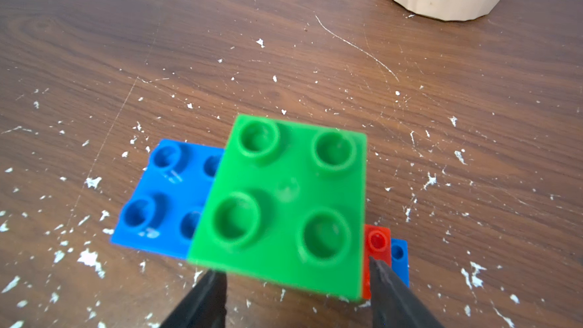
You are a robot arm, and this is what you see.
1. To set a sponge in the same half of the image as the blue head brick seen at <165, 196>, should the robot put it in the right or left half?
left
2. Which would a lidar pulse from the camera bounce back from later: the red brick seen at <376, 244> or the blue head brick seen at <165, 196>?
the red brick
3. From the camera's view, to catch the blue head brick seen at <165, 196> before it topples sideways into the red brick seen at <376, 244>, put the support on its right or left side?
right
4. With only the camera's flash lighting them and equally reflective surfaces, which should I tell someone will look dimmer, the red brick seen at <376, 244> or the blue head brick seen at <165, 196>?
the red brick
